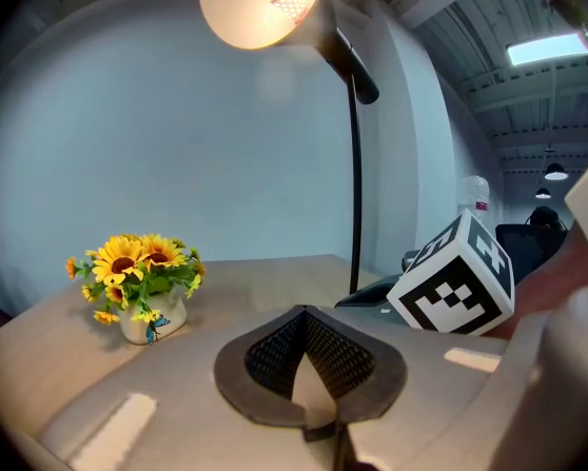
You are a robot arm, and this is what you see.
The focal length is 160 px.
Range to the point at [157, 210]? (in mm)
532 mm or so.
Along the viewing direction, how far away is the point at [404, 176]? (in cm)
It's about 66 cm away.
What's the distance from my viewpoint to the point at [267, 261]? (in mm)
The camera is 643 mm from the point at [267, 261].
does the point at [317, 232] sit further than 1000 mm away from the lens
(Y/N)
N
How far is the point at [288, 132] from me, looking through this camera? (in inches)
I'd estimate 25 in.
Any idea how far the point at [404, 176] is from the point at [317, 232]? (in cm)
Approximately 52 cm.
